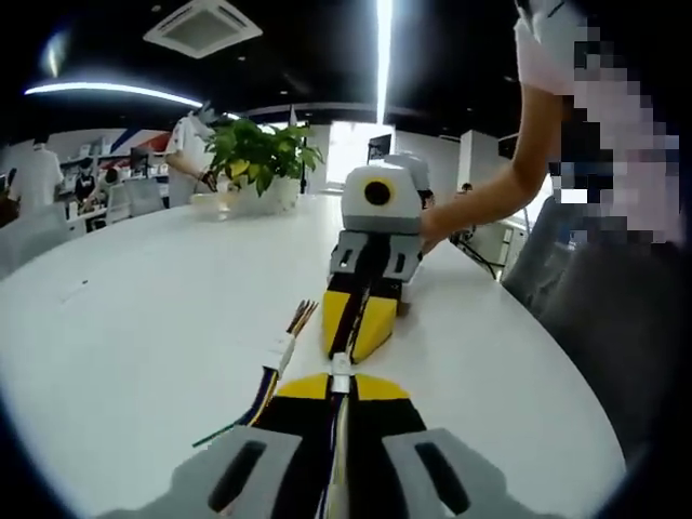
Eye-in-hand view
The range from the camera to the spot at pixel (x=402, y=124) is 4.78 metres.
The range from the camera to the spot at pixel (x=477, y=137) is 4.06 metres.
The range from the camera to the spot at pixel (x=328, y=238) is 0.44 metres.
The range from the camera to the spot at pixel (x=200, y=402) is 0.09 metres.
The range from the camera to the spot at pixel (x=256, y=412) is 0.09 metres.
